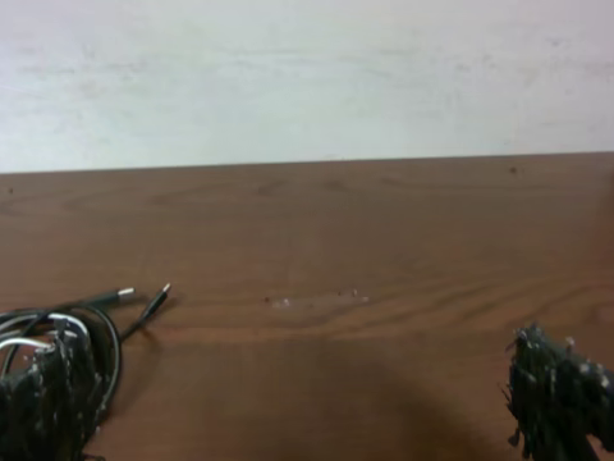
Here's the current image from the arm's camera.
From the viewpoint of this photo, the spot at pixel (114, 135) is 55.9 cm away.
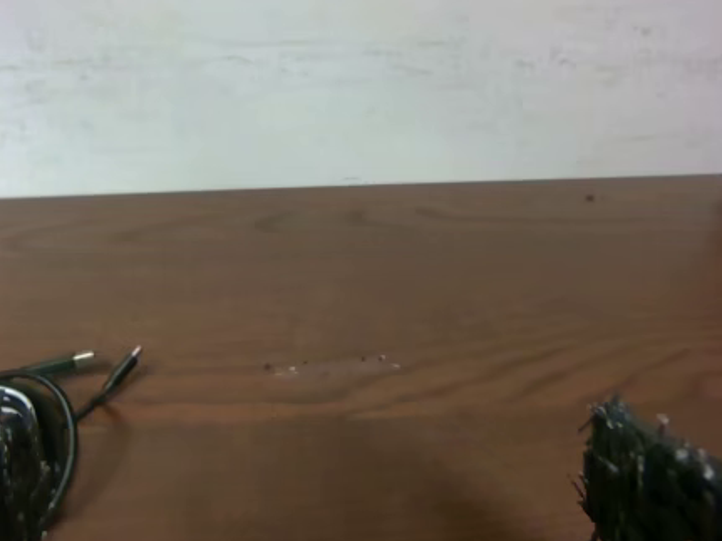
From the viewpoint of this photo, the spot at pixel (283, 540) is 24.8 cm away.
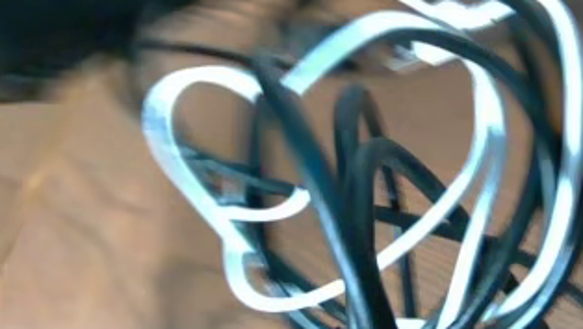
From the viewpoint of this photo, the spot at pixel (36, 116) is 87.1 cm away.
